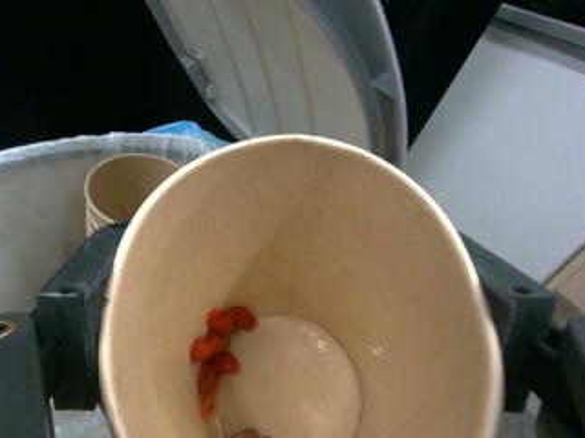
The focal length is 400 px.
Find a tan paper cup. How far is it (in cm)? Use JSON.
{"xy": [289, 229], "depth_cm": 11.9}
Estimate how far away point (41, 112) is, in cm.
119.6
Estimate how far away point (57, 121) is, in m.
1.23
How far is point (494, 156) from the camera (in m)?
1.38
